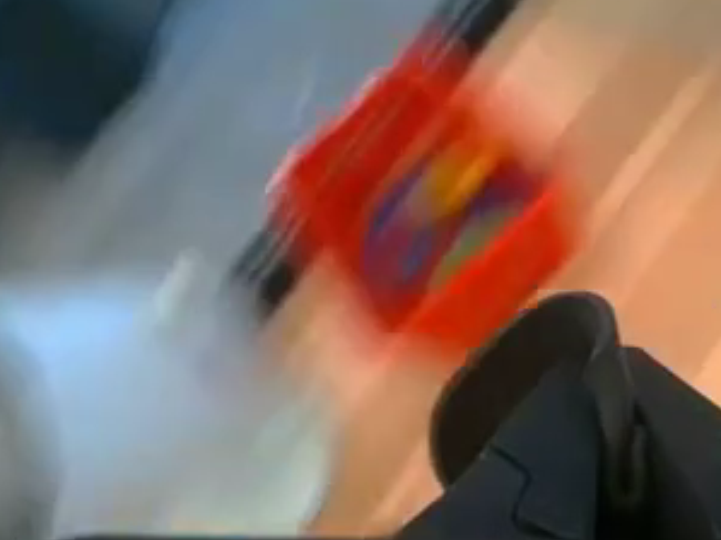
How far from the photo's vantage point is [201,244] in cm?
209.7

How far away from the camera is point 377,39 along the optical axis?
208.8cm

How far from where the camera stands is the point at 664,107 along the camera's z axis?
0.377 m

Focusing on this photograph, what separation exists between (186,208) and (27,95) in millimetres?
877

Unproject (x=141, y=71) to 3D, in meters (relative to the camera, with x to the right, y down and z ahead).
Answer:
(-0.722, -0.678, 2.838)

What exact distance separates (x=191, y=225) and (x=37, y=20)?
1.029 meters

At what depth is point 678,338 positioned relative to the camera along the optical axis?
312 millimetres

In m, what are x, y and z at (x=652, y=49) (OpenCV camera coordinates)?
(0.158, -0.121, 0.401)

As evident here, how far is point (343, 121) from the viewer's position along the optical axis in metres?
0.433

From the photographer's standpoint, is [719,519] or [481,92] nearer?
[719,519]

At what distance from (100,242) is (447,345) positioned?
7.158 feet

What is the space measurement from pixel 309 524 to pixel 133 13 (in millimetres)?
2779

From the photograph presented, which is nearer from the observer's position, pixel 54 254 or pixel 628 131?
pixel 628 131

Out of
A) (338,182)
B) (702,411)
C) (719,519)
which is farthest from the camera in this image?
(338,182)

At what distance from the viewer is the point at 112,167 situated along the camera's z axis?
8.519ft

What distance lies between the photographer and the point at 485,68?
0.475 meters

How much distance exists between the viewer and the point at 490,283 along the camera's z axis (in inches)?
13.73

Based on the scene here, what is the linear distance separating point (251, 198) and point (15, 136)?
1142 mm

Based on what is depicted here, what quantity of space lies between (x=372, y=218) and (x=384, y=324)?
0.236ft

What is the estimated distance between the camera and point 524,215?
1.108ft

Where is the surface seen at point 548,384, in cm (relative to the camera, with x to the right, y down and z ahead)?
(2.2, 1.3, 8.9)

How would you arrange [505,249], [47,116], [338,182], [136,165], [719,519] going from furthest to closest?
[47,116] → [136,165] → [338,182] → [505,249] → [719,519]

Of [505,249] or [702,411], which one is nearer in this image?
[702,411]
